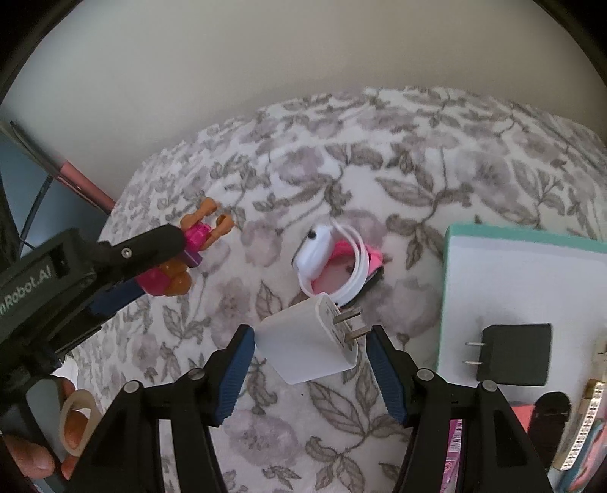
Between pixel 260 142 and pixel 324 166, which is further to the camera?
pixel 260 142

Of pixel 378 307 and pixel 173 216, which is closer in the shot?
pixel 378 307

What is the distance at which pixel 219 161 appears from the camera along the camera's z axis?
1.138 ft

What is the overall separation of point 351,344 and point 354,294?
0.149 feet

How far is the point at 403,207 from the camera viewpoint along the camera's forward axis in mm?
192

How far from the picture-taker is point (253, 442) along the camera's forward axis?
158 mm

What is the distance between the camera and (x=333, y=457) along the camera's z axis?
13.4cm

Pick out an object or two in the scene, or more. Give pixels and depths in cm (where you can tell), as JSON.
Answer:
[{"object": "gold watch", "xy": [584, 417]}, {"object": "white plug adapter", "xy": [303, 345], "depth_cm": 11.3}, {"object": "white cable", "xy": [334, 261]}, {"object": "bedspread", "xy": [417, 170], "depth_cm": 20.0}, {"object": "black plug adapter", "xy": [514, 354]}]

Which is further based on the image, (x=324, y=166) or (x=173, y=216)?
(x=173, y=216)

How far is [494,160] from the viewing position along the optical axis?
0.159 meters

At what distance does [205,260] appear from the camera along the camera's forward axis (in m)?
0.259

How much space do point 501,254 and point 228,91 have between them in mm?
548

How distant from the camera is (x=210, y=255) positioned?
10.21 inches

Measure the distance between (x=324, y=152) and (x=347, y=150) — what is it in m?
0.026

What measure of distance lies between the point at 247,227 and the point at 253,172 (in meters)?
0.090

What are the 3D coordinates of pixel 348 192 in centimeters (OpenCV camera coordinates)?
(4.0, -7.4, 22.0)

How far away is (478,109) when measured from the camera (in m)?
0.198

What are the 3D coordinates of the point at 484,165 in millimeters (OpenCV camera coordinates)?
(174, -100, 165)
